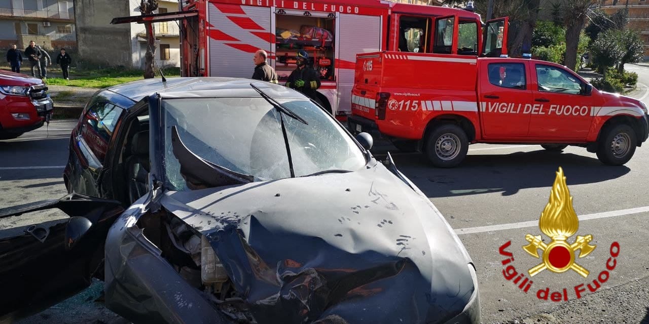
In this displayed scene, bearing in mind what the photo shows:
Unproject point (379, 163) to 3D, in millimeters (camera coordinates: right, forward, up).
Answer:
(438, 3916, -10)

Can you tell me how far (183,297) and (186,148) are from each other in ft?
3.78

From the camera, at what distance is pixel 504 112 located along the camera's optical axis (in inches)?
332

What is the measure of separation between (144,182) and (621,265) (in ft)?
13.9

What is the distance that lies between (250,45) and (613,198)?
281 inches

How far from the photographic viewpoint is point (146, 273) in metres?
2.37

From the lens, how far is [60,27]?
53469 millimetres

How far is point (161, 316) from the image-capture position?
229cm

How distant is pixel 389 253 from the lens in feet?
8.02

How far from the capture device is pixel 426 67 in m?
8.20

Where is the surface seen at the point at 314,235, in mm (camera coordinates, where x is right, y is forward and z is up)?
(-50, 2490, -371)

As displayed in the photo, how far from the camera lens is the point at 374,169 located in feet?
12.1

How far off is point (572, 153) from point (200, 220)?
9603 millimetres

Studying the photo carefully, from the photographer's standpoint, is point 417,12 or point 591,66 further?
point 591,66

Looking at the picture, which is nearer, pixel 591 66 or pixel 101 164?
pixel 101 164

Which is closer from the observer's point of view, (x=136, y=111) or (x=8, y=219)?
(x=136, y=111)

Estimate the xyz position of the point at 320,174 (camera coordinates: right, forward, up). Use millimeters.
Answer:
(-29, 3363, -88)

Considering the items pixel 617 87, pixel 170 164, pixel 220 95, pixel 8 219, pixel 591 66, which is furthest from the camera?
pixel 591 66

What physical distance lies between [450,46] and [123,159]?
891cm

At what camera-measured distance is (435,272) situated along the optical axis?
8.07 feet

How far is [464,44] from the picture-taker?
1127 cm

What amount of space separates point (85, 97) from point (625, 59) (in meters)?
34.3

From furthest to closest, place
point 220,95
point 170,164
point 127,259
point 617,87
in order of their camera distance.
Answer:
point 617,87 → point 220,95 → point 170,164 → point 127,259
